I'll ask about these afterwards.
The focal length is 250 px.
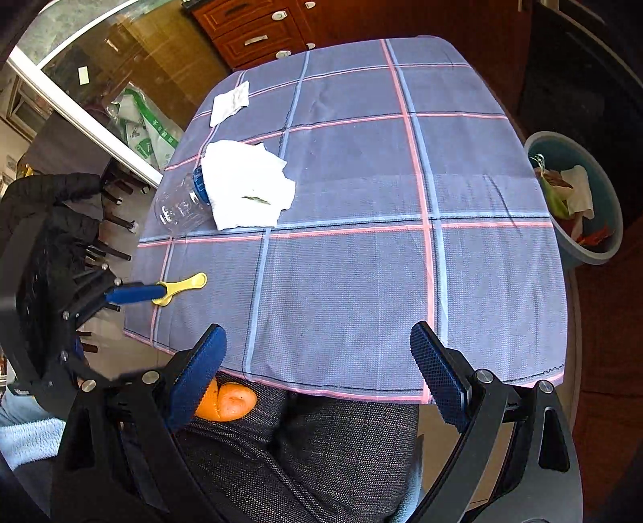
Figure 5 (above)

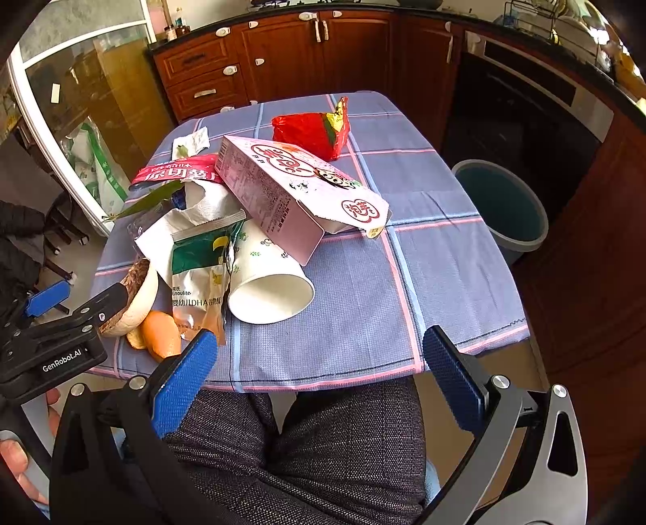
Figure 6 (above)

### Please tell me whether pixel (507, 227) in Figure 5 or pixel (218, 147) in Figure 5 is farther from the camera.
pixel (218, 147) in Figure 5

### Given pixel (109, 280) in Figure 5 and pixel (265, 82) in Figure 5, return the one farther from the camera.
pixel (265, 82) in Figure 5

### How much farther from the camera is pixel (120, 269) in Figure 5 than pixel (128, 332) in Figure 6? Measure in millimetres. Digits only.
1014

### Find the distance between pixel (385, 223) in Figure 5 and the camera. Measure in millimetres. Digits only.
226

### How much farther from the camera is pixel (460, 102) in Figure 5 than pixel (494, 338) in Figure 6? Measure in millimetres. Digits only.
53

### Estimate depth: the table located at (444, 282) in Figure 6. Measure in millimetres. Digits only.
235

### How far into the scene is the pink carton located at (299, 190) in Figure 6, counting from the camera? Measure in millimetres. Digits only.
191

